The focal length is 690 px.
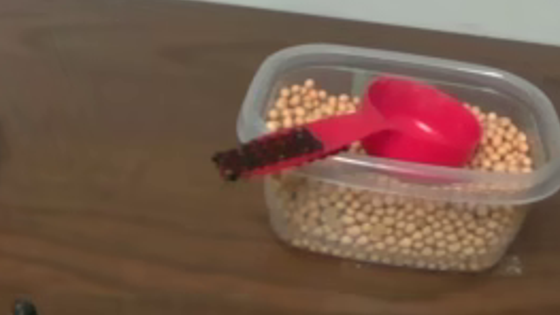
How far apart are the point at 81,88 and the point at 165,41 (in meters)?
0.089

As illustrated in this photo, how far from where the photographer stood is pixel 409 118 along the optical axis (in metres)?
0.346

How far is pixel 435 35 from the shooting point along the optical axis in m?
0.592

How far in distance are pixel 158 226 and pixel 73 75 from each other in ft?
0.573

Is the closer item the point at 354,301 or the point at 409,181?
the point at 409,181

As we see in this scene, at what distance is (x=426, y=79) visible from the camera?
0.382 meters

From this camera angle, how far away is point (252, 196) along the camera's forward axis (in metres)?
0.392

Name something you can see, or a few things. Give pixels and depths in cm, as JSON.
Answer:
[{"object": "tub", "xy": [405, 173], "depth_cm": 29.4}]

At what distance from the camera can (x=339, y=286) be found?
33.7 centimetres

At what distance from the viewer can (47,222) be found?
368mm

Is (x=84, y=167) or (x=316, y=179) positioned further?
(x=84, y=167)

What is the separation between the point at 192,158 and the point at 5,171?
0.327 ft

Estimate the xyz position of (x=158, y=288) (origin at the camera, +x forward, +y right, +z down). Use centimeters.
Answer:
(33.2, -5.4, 6.0)

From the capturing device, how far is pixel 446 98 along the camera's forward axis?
0.357 m

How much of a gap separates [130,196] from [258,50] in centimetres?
19.7

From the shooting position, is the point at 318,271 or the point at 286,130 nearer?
the point at 286,130

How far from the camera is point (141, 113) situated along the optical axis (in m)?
0.457

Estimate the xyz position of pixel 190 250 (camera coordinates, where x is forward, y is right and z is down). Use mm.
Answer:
(354, -43, 46)
